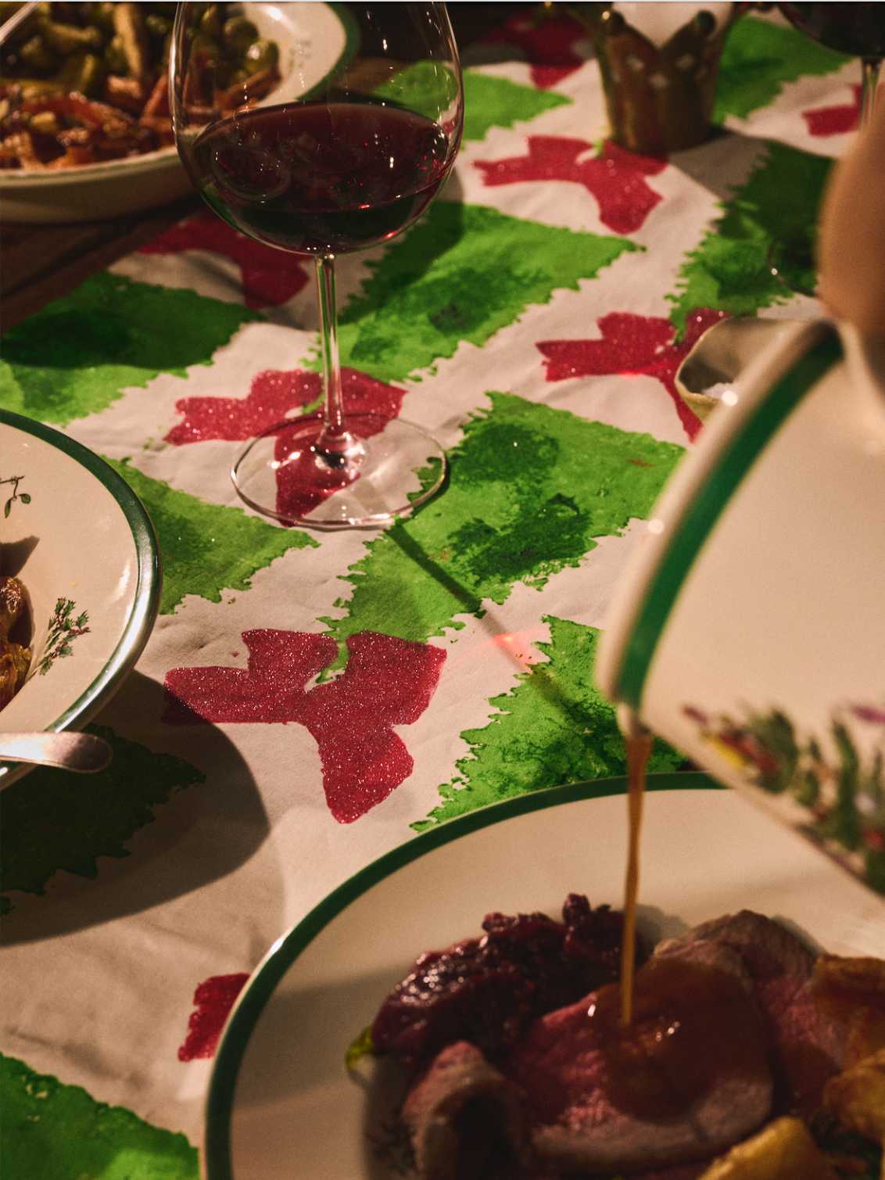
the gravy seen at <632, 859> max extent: 3.0 inches.
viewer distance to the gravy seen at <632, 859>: 18.9 inches.
